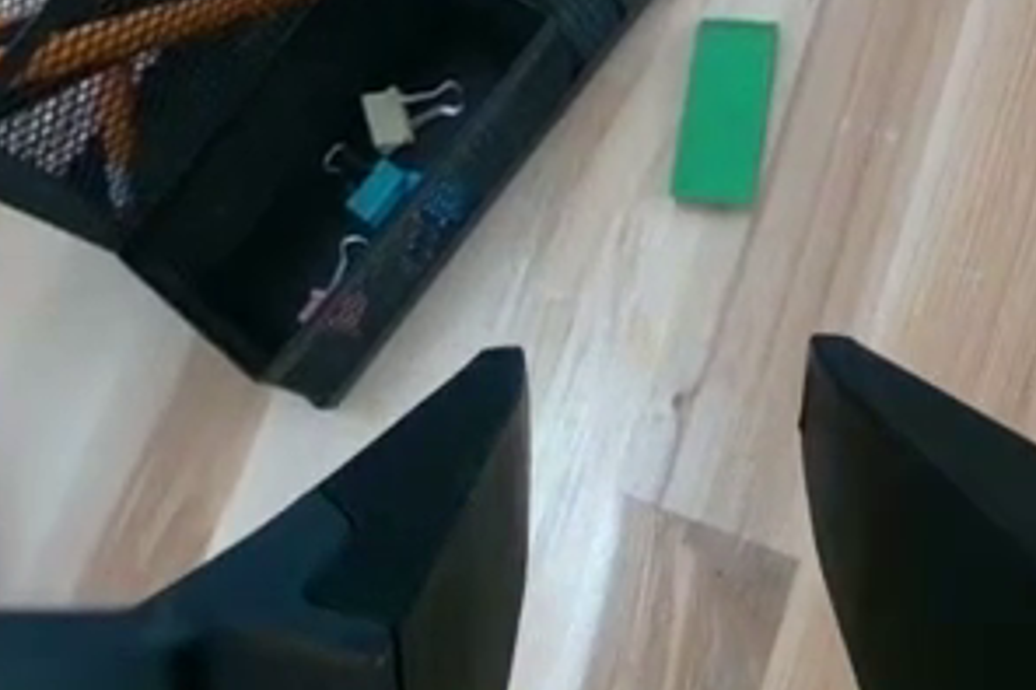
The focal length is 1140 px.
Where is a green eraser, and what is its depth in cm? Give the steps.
Location: (722, 113)
Opposite edges: (684, 107), (768, 119)
Span in the image = √((768 - 684)² + (119 - 107)²) = 85 px
Physical span ≈ 2.0 cm
Distance = focal length × physical span / span in the image = 1140 × 2.0 / 85 = 26.8 cm
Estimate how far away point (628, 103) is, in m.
0.282
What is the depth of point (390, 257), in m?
0.255
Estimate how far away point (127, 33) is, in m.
0.229
